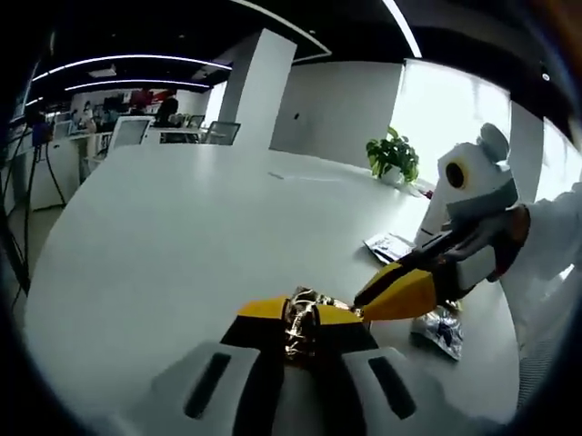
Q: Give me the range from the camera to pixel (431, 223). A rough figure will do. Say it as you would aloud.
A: twenty-five centimetres
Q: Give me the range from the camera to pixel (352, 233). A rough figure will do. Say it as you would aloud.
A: twenty-six centimetres
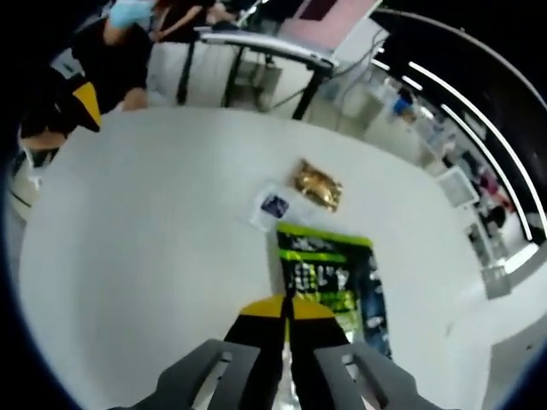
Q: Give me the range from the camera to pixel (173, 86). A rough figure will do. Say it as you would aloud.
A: ninety-nine centimetres
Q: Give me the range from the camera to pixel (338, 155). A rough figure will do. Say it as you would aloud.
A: twenty-nine centimetres
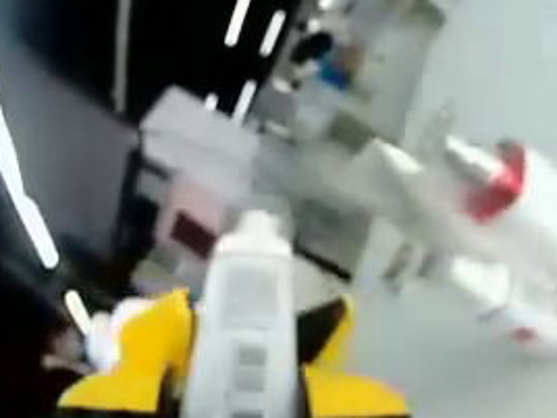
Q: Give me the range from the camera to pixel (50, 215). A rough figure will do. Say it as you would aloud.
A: one hundred sixteen centimetres
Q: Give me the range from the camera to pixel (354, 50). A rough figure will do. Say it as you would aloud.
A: three hundred one centimetres
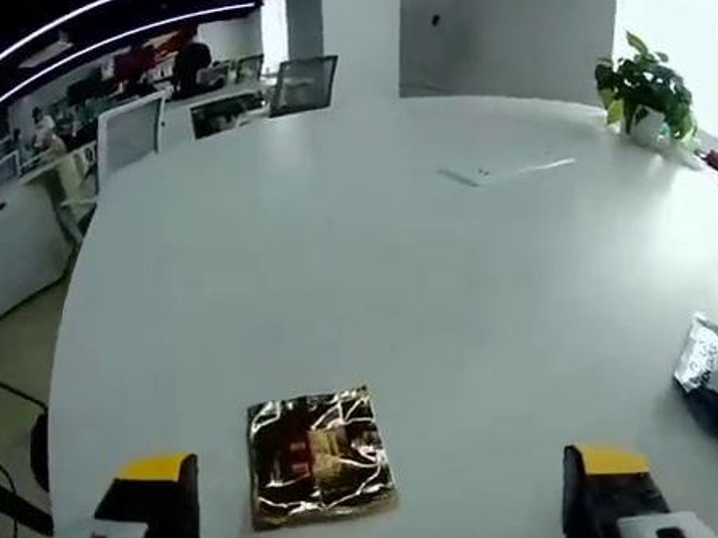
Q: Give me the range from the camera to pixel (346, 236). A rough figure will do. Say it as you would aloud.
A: twenty-eight centimetres
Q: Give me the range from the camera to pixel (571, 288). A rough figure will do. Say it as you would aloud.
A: twenty-one centimetres
